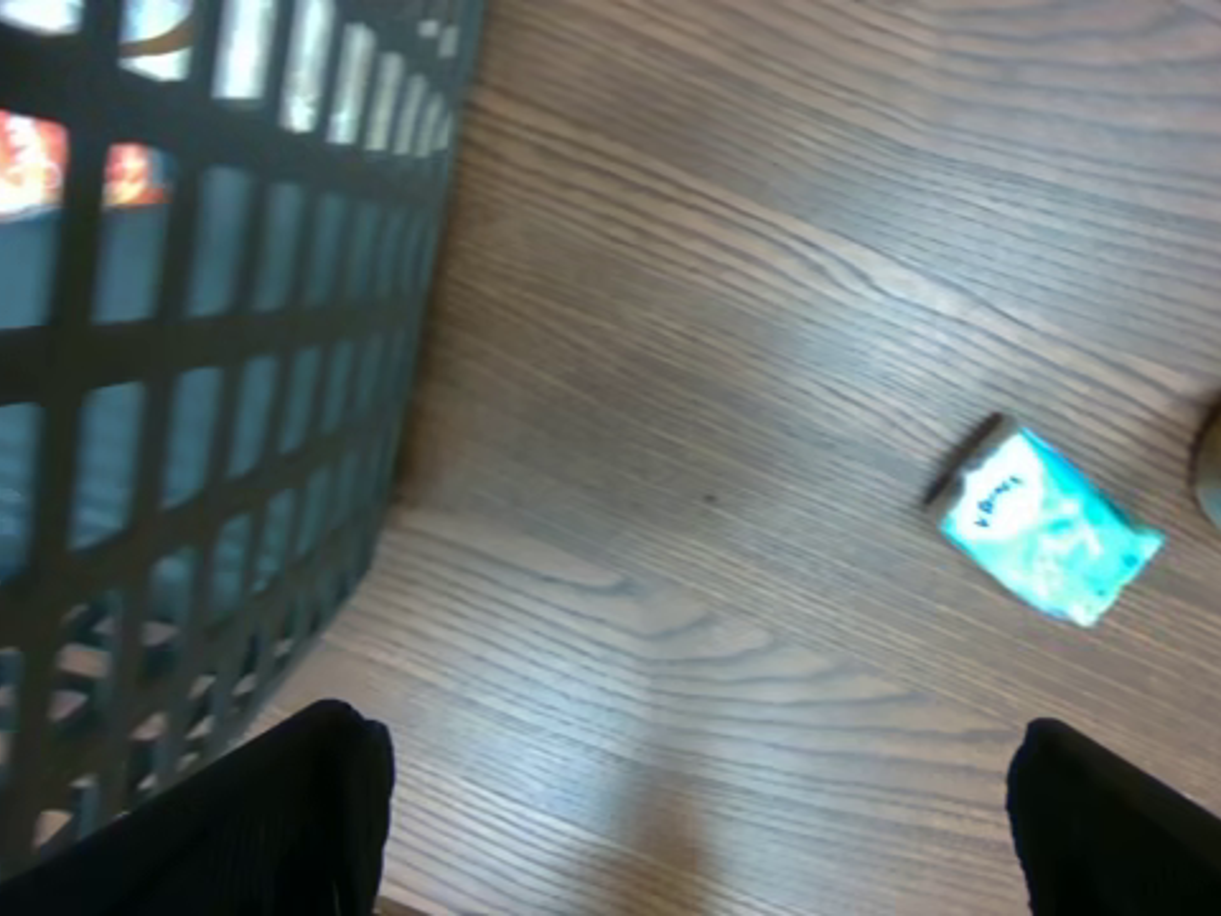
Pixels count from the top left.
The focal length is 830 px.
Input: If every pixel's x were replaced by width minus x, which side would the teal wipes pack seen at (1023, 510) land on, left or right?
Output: Left.
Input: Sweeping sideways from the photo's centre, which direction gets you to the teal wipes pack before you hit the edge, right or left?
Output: Right.
